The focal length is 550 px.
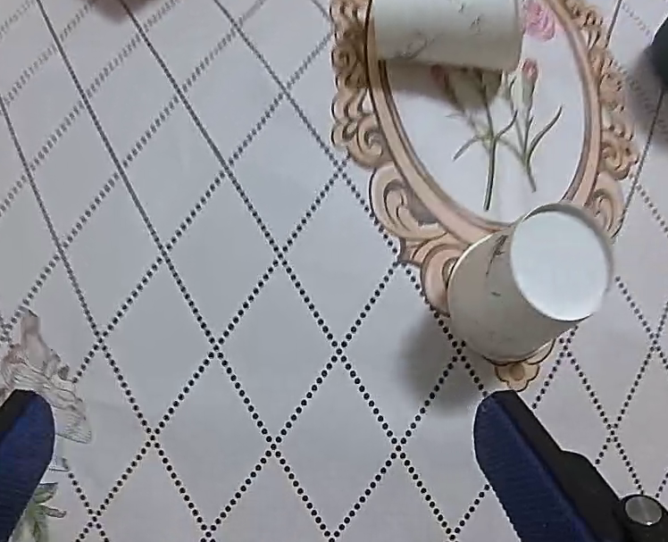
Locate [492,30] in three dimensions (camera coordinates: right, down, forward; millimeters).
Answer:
(97, -139, 293)

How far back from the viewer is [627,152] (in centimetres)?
34.2

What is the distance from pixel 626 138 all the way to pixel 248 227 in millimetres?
271

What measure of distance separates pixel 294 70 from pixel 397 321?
0.175 metres

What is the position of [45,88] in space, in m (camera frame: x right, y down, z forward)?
(-0.204, -0.130, 0.337)

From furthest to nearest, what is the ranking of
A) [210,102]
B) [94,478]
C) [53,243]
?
1. [210,102]
2. [53,243]
3. [94,478]

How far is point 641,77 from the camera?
1.171ft

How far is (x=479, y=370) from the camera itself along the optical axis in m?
0.307

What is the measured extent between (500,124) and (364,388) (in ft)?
0.618

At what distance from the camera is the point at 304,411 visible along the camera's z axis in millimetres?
298

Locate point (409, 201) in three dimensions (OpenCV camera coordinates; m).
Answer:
(0.046, -0.041, 0.328)

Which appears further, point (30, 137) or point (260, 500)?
point (30, 137)

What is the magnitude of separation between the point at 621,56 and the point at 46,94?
16.98 inches

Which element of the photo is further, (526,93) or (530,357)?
(526,93)

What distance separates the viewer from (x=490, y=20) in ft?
0.951

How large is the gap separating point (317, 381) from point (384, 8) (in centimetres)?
22.1

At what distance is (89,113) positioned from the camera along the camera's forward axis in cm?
33.4

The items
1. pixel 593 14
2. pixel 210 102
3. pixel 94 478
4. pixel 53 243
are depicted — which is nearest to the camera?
pixel 94 478

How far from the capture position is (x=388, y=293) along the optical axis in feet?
1.032

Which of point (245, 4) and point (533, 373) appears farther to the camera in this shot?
point (245, 4)

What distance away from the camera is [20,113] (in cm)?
33.2

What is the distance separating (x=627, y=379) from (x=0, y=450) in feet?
1.103

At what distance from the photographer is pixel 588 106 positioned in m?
0.349
